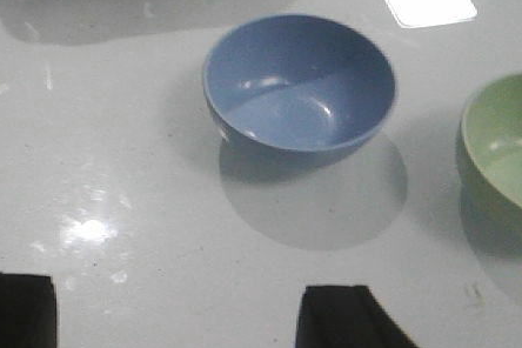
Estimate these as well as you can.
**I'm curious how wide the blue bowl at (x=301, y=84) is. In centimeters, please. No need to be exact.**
13 cm

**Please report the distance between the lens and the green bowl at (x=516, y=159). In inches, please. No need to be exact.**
17 in

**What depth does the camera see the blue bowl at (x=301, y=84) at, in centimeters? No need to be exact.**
46 cm

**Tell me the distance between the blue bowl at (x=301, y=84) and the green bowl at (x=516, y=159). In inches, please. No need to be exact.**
6 in

